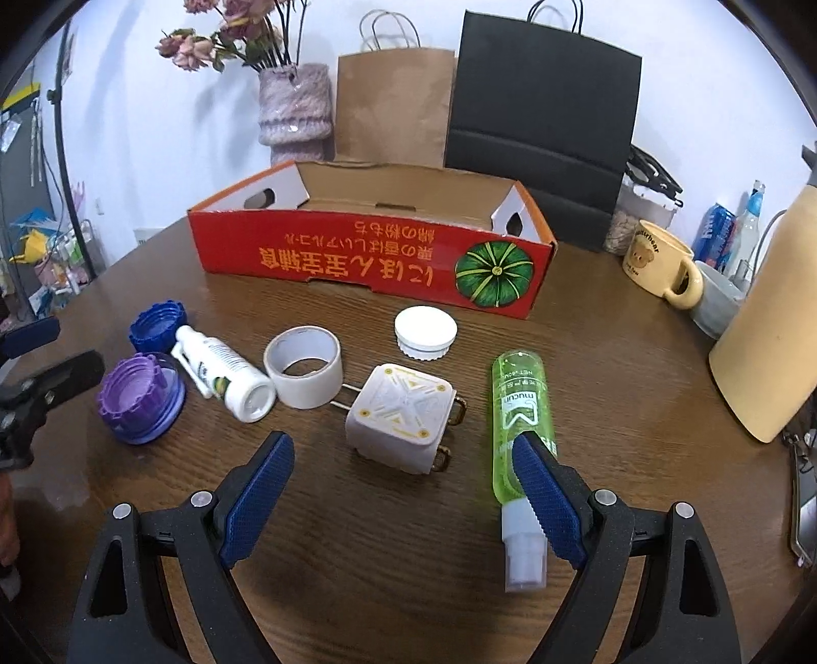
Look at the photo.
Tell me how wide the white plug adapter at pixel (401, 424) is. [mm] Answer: 42 mm
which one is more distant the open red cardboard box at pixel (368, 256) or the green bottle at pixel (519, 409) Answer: the open red cardboard box
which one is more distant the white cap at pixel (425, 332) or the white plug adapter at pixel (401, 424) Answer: the white cap
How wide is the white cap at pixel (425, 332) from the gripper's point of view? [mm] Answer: 40 mm
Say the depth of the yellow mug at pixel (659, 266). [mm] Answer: 291 mm
